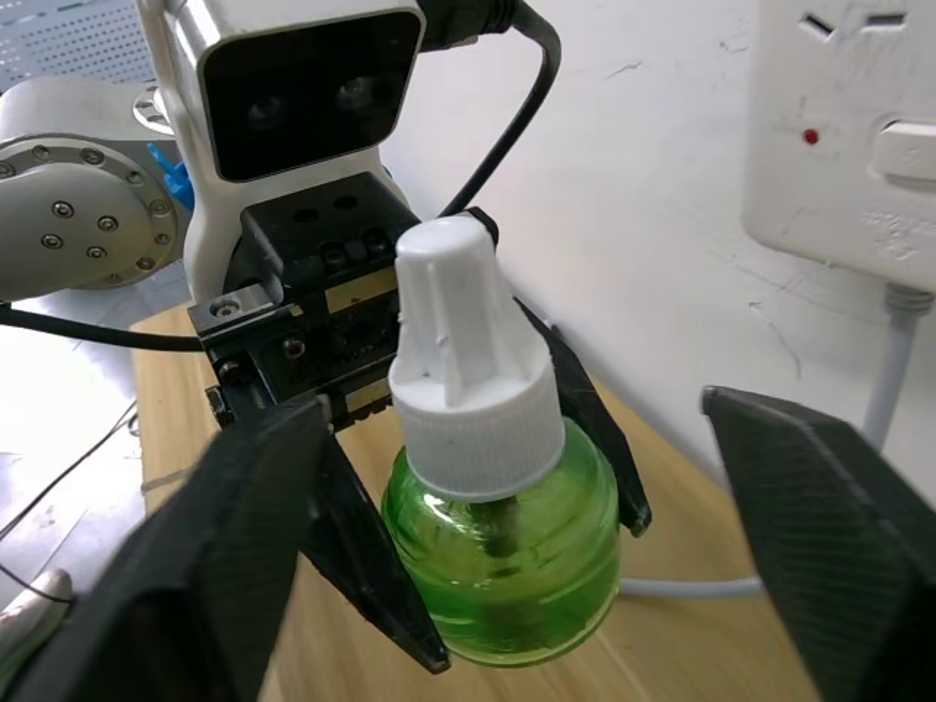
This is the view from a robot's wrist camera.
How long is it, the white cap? 43 mm
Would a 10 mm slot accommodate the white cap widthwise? no
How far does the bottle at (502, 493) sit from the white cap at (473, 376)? 21 mm
